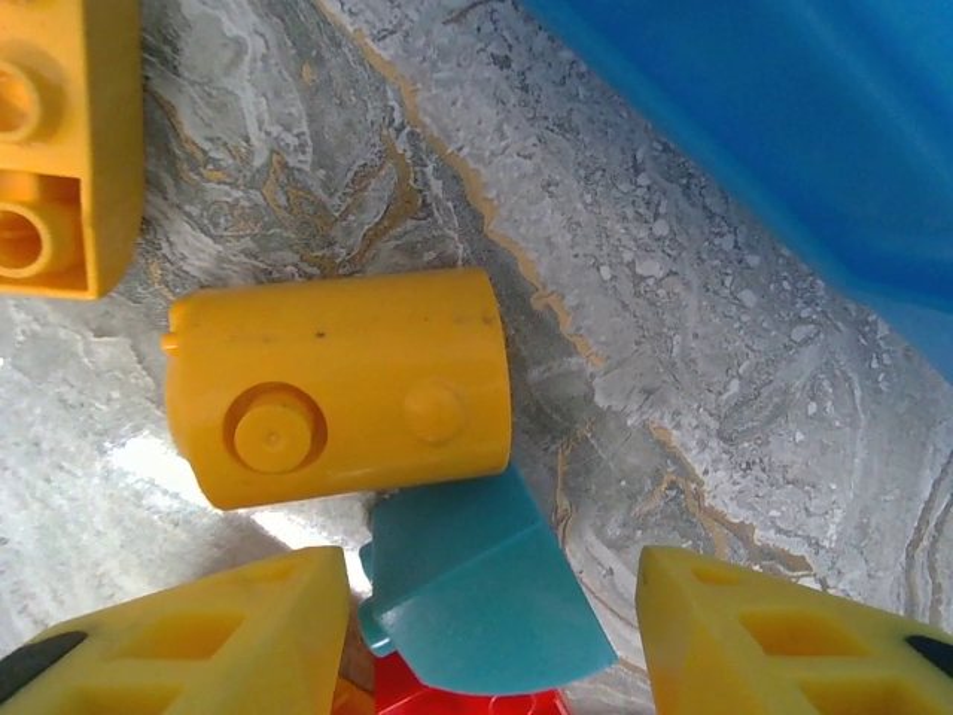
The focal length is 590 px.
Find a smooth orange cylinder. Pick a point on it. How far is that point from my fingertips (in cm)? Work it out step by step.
Where the fingertips would meet: at (492, 578), depth ≈ 9.3 cm
Smooth orange cylinder: at (319, 388), depth ≈ 7.7 cm
Ahead = object depth - fingertip depth = 7.7 - 9.3 = -1.6 cm
Right of the fingertips ≈ -2.3 cm
Down from the fingertips ≈ -3.1 cm
Distance = sqrt(ahead^2 + right^2 + down^2) = sqrt((-1.6)^2 + (-2.3)^2 + (-3.1)^2) = 4.2 cm
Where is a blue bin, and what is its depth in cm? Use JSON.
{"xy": [812, 103], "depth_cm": 5.8}
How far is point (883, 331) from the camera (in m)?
0.126
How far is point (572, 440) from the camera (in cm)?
11.9
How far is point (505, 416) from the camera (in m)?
0.083
